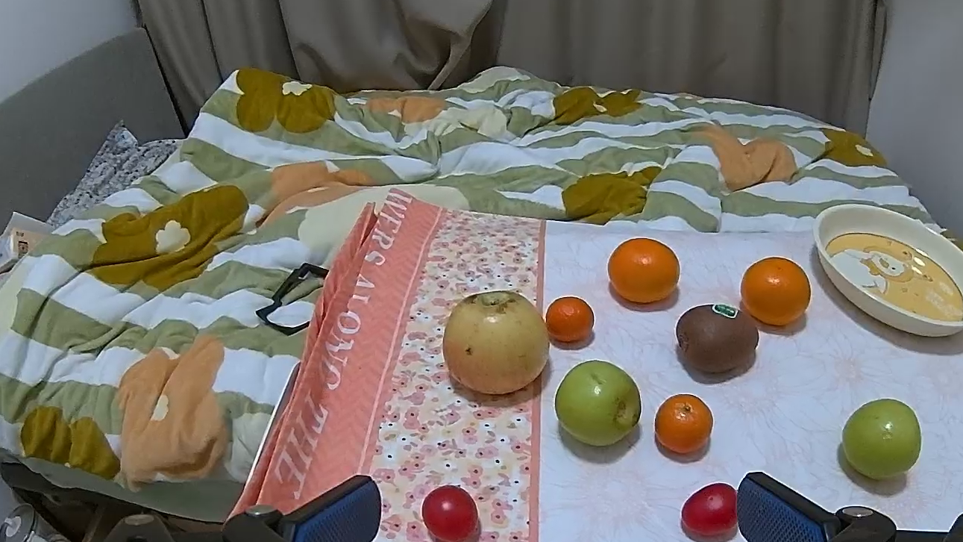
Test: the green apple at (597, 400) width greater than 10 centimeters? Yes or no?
no

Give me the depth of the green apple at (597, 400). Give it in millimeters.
331 millimeters from the camera.

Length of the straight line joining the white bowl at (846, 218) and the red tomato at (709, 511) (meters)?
Approximately 0.398 meters.

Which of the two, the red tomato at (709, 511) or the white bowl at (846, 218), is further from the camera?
Looks like the white bowl.

